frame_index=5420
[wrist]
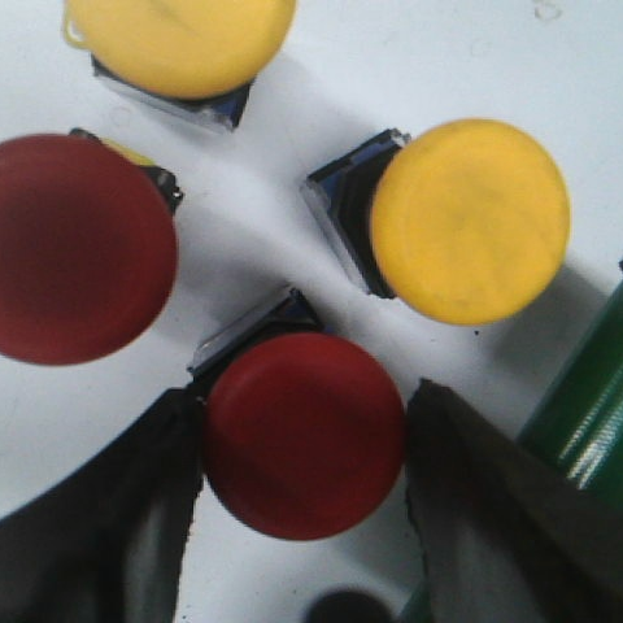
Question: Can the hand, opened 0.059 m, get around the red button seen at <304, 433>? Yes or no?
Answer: yes

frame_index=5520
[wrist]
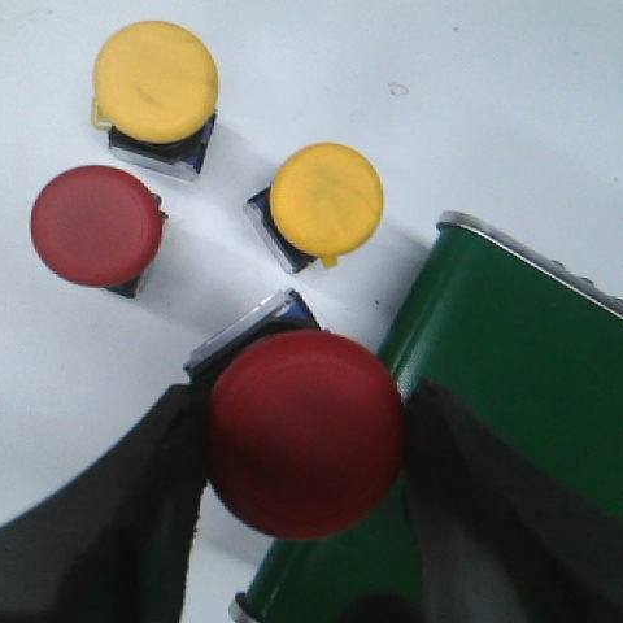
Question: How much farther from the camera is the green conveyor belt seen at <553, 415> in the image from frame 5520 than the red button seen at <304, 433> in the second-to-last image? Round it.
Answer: 0.12 m

